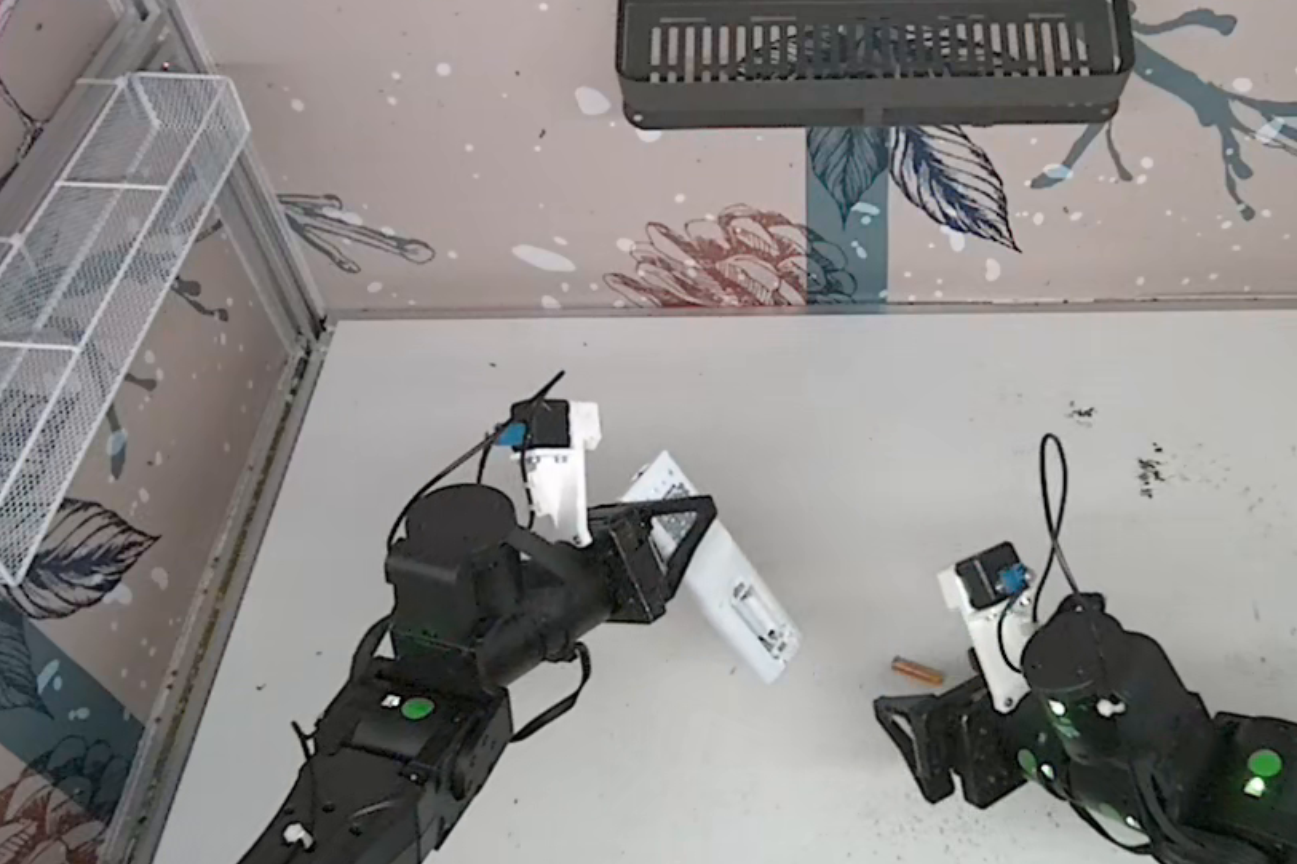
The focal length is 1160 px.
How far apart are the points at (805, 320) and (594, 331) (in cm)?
23.4
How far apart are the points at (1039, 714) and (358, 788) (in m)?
0.367
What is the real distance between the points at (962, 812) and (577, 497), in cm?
41.1
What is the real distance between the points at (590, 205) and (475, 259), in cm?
15.4
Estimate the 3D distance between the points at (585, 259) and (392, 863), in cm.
80.7
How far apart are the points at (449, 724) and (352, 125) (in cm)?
73.7
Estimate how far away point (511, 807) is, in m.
0.906
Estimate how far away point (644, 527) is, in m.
0.721
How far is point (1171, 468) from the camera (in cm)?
111.1
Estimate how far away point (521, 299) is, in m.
1.286
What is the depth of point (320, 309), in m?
1.297
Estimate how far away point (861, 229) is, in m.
1.230
